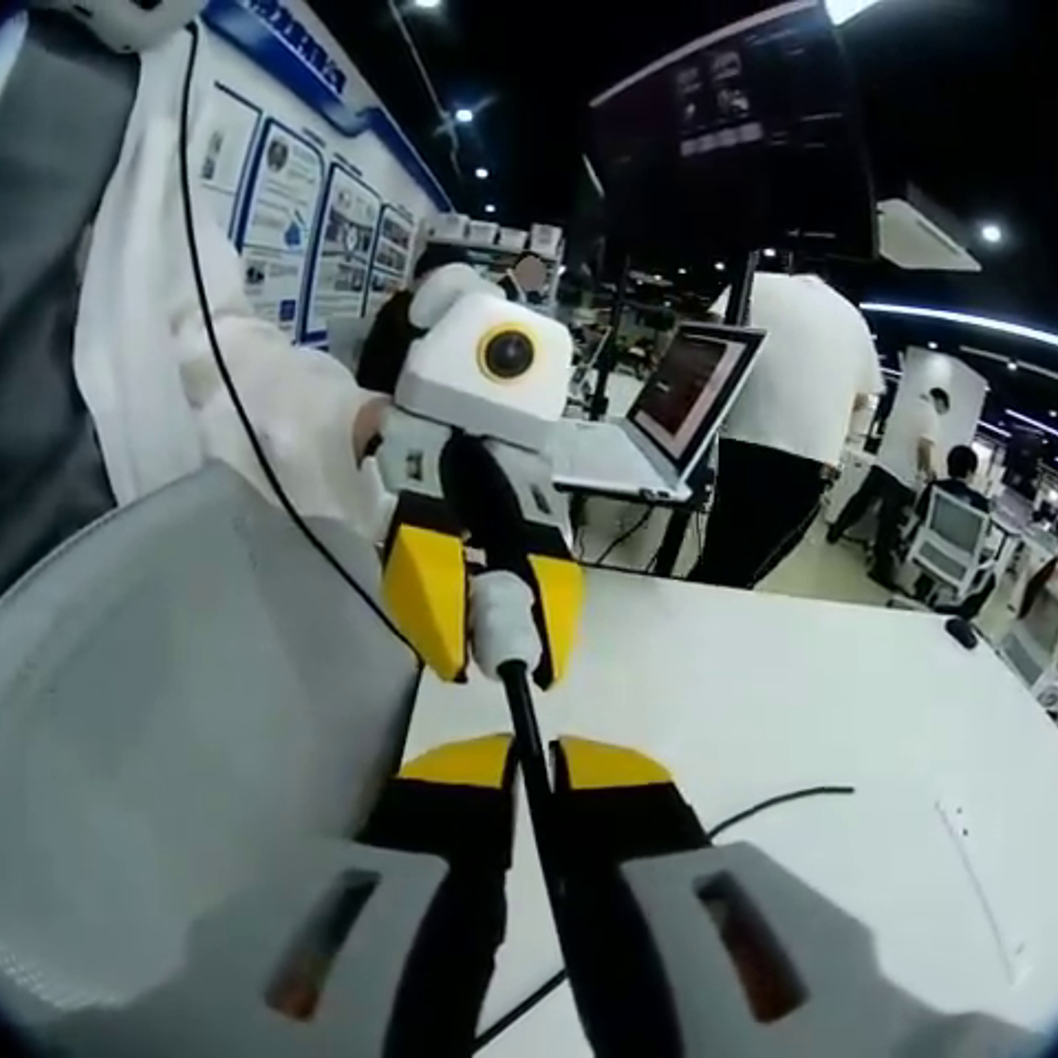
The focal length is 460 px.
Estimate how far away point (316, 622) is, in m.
0.29
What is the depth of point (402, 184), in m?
2.79
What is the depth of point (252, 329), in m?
0.25
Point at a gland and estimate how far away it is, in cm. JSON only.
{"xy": [501, 620], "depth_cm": 13.1}
